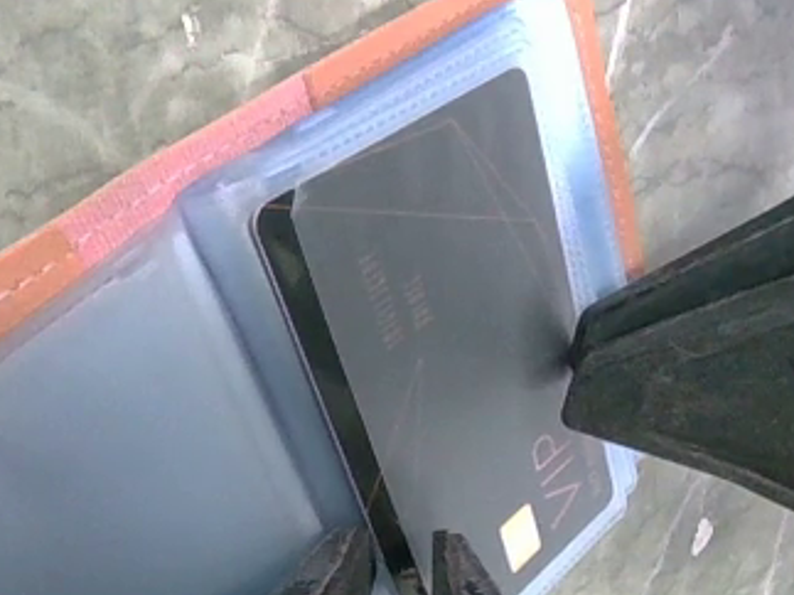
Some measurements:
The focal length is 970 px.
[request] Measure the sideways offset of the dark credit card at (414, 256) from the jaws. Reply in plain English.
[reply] Best guess: 0.5 centimeters left.
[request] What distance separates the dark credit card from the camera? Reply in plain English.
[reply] I'd say 14.1 centimeters.
